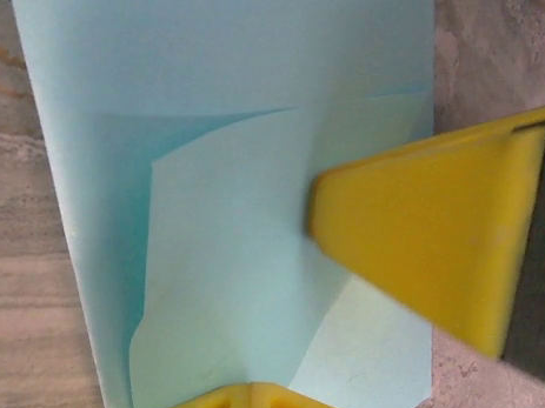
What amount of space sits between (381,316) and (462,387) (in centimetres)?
6.8

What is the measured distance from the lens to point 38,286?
0.202ft

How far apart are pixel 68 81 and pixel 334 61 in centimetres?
5.4

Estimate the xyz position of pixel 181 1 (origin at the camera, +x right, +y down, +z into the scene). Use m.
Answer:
(-0.014, -0.031, 0.071)

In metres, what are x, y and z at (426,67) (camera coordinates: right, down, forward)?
(0.038, -0.033, 0.119)

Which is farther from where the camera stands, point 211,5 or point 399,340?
point 399,340

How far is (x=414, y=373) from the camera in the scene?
138mm

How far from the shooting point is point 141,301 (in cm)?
7.2

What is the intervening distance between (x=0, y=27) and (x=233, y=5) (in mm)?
37

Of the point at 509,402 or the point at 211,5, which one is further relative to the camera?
the point at 509,402

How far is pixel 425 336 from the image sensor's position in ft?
0.455

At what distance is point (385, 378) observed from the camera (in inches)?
4.97

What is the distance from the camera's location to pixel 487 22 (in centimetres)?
13.6

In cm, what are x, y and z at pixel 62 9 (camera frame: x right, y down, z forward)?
(-2.7, -2.5, 6.0)

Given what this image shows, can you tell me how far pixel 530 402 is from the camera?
218mm

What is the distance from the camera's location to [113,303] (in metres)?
0.069

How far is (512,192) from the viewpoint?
0.068 meters

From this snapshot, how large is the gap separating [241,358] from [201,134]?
0.144ft

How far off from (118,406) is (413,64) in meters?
0.098

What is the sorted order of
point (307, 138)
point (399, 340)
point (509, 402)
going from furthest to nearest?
point (509, 402) > point (399, 340) > point (307, 138)

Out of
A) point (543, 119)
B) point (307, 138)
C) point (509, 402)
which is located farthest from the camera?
point (509, 402)

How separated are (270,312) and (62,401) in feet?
0.137

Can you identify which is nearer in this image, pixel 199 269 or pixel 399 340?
pixel 199 269
